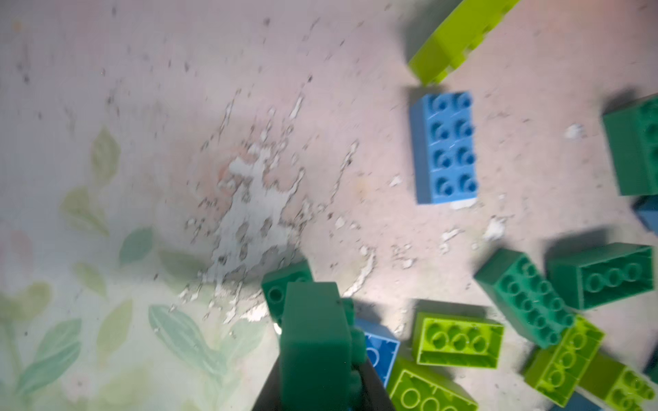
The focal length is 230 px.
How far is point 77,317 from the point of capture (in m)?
0.145

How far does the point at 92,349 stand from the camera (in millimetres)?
148

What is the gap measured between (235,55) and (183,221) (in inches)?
4.09

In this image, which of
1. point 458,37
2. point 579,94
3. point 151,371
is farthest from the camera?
point 579,94

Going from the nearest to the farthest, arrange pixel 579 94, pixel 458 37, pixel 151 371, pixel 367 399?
pixel 367 399
pixel 458 37
pixel 151 371
pixel 579 94

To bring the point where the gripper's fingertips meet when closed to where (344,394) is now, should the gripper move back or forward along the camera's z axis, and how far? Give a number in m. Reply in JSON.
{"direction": "back", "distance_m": 0.028}

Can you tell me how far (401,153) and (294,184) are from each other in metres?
0.079

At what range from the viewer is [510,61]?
168 mm

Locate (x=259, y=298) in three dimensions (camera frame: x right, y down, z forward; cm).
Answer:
(-4.2, 4.7, 15.8)

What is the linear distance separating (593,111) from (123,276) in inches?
14.04

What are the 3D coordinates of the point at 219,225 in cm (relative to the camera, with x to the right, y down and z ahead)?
(-6.6, 0.1, 15.2)

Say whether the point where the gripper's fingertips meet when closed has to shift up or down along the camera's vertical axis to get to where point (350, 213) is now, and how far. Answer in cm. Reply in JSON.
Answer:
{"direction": "up", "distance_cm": 5.7}

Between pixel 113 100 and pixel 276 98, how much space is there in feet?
0.315

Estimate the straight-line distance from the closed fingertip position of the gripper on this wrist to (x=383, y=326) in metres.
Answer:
0.084

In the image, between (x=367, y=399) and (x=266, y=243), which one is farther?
(x=266, y=243)

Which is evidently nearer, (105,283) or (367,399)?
(367,399)

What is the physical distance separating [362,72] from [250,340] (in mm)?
188

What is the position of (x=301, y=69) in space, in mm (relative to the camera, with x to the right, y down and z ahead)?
(-12, -95, 151)

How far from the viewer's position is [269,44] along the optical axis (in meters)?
0.147

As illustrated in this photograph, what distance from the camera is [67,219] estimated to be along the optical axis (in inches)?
5.53

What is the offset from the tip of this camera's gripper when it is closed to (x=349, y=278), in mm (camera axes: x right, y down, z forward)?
(21, -15, 71)

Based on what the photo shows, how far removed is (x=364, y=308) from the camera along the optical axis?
0.168 meters

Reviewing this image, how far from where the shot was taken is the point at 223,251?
153 mm

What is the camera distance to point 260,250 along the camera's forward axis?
156 mm

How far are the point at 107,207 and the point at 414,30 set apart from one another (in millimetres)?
227

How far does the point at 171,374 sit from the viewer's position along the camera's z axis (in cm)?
15.5

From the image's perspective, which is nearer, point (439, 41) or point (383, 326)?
point (439, 41)
